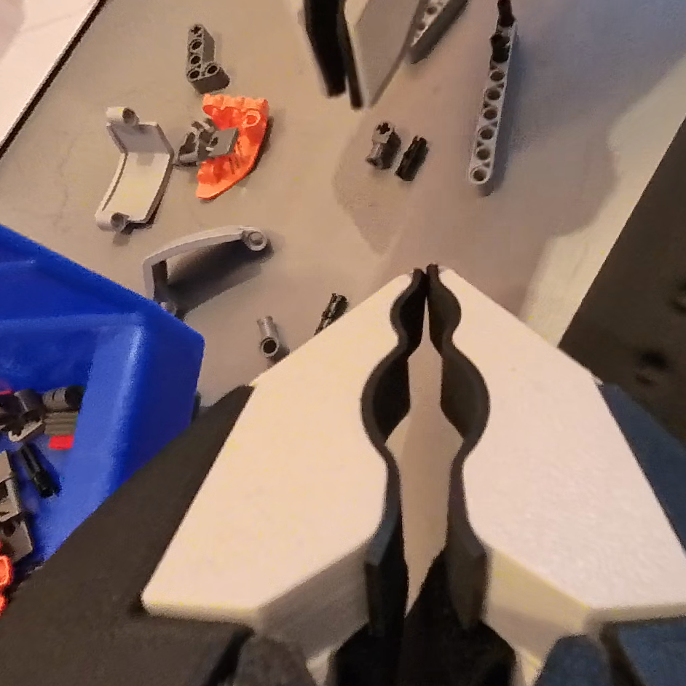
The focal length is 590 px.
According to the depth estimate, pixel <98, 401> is one hundred fifty-five millimetres from the camera.
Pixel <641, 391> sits one hundred thirty-five millimetres from the camera.
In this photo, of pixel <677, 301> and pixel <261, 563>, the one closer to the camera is pixel <261, 563>.
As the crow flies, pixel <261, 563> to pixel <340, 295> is one hundred thirty-two millimetres.
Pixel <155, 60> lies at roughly two hundred seventy-four millimetres from the camera.
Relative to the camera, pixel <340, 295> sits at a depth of one hundred ninety-six millimetres.
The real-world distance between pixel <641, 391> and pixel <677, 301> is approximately twenty-six millimetres.
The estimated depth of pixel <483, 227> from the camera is one hundred eighty-nine millimetres.
